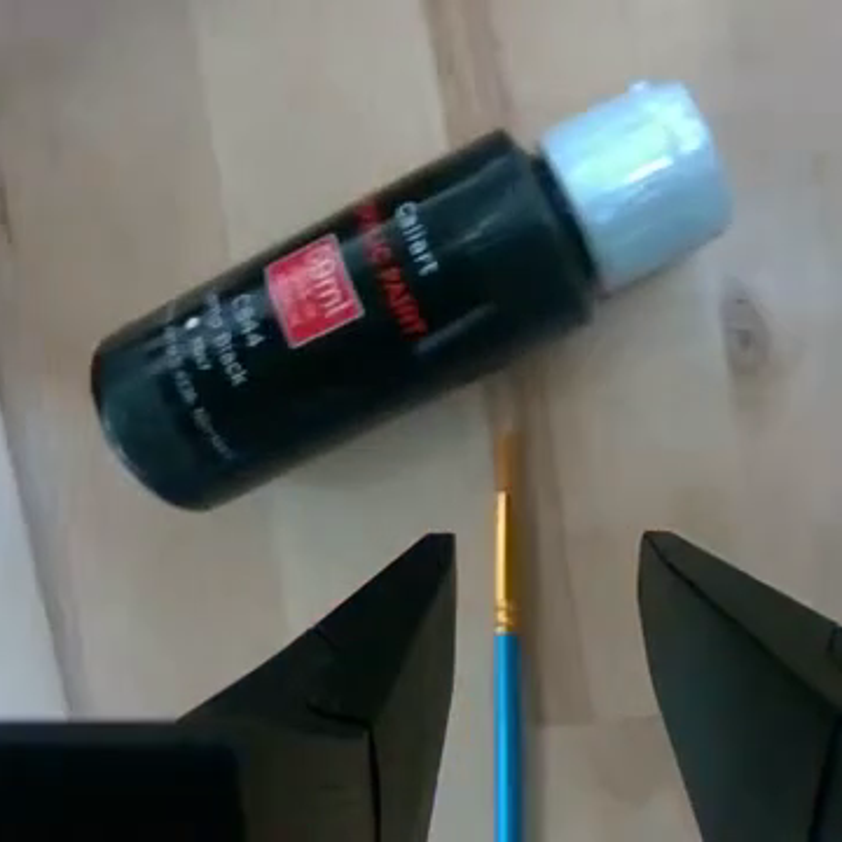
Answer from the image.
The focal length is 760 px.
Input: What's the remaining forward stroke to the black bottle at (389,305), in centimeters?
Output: 1.1 cm
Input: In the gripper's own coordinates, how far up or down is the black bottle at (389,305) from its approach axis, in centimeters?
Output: up by 3.5 cm
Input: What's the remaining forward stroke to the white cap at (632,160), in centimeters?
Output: 1.7 cm
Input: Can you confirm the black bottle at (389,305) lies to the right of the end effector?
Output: no
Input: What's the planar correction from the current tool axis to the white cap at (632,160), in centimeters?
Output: right by 1.1 cm, up by 5.4 cm
